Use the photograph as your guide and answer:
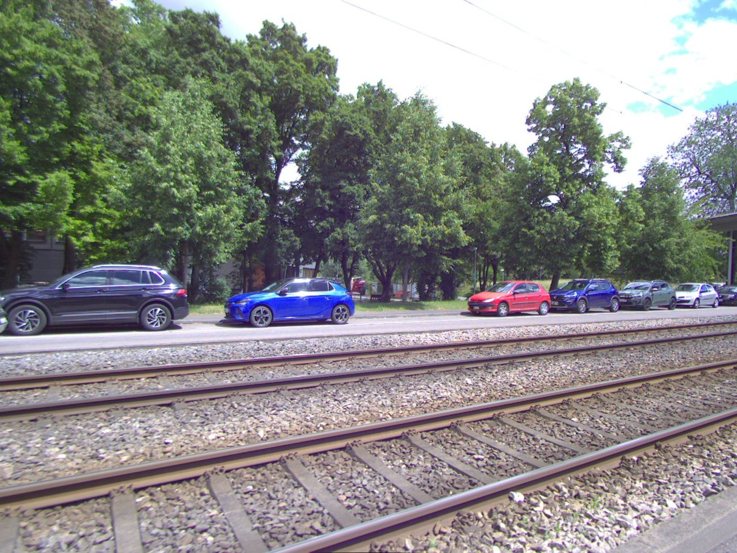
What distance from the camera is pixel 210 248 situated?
15162mm

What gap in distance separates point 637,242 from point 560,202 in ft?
32.1

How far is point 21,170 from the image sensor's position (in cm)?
2059

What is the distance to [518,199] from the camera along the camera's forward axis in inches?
985

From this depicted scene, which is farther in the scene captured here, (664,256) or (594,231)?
(664,256)

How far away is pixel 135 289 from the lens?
1153cm

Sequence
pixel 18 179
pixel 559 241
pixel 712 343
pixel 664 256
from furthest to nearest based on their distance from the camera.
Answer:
pixel 664 256, pixel 559 241, pixel 18 179, pixel 712 343

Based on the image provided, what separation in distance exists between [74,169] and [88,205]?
74.0 inches

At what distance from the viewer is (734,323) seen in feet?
54.7

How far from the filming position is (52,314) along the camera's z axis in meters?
10.6

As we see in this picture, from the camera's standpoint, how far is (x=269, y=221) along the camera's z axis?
26.4 metres

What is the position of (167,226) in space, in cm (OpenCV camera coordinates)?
(-645, -154, 1461)

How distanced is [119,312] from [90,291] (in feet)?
2.66

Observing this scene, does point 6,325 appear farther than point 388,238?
No

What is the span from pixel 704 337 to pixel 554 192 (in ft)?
46.0

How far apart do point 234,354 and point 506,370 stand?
4.71 meters

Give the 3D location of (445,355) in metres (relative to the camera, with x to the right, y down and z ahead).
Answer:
(1.52, 1.50, 8.93)

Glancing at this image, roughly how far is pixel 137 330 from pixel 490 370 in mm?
8624

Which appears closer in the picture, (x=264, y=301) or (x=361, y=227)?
(x=264, y=301)

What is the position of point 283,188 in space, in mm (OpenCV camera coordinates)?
(-5491, -5461, 29455)

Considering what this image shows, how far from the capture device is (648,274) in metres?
32.7

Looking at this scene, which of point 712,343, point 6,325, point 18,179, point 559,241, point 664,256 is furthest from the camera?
point 664,256

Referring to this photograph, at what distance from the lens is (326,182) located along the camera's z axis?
26.3 m
